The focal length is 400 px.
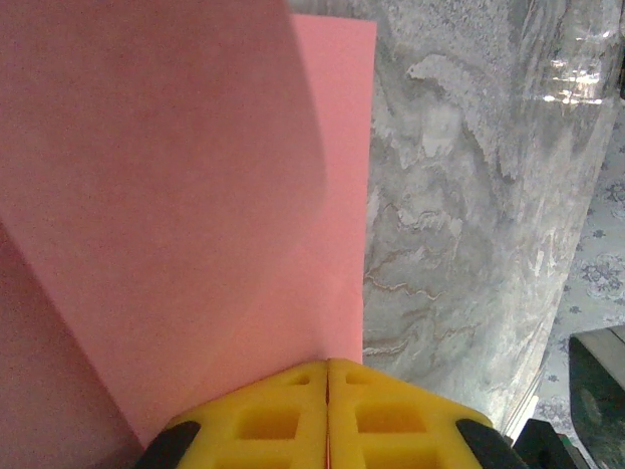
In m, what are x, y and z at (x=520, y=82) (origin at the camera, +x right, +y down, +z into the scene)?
(0.083, -0.060, 0.153)

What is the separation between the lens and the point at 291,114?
0.221ft

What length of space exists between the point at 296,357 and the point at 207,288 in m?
0.03

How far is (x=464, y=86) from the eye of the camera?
0.12 meters

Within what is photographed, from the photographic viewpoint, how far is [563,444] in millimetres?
147

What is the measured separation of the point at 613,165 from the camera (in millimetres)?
515

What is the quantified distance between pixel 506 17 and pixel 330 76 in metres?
0.09

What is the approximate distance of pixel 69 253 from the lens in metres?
0.05

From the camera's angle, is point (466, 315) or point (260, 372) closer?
point (260, 372)

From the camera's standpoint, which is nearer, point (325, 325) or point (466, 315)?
point (325, 325)

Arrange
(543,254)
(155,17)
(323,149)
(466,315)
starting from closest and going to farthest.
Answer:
(155,17)
(323,149)
(466,315)
(543,254)

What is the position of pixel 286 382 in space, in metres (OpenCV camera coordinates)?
(-0.005, 0.029, 0.078)

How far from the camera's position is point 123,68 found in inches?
1.81

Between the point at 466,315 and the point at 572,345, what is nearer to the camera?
the point at 572,345

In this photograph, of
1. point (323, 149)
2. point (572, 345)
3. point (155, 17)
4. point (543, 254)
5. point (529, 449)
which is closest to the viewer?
point (155, 17)

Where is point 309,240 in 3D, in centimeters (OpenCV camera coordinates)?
(-0.1, 0.1, 7.9)

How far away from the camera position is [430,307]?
14.5cm

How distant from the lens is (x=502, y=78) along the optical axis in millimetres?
138

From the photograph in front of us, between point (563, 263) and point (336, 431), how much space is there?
44.1cm

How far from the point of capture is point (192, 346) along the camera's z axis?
6.4cm

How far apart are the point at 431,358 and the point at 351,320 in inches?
3.10

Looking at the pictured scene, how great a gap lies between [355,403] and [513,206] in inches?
6.38

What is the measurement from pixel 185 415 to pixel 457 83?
0.11 metres
